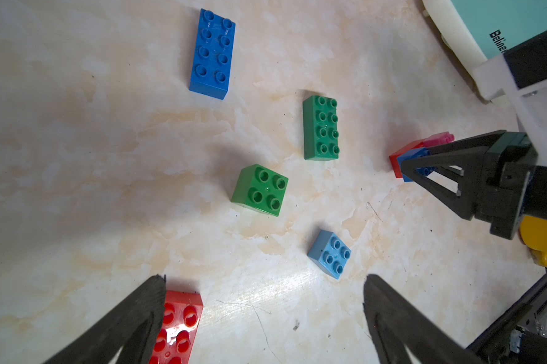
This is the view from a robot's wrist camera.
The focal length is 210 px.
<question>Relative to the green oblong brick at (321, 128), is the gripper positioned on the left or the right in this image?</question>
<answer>left</answer>
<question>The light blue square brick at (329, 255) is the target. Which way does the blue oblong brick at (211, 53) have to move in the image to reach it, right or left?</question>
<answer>right</answer>
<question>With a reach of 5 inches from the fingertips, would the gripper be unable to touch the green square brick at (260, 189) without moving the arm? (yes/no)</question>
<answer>no</answer>
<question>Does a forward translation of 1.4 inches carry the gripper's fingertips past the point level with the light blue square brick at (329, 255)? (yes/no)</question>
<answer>no</answer>
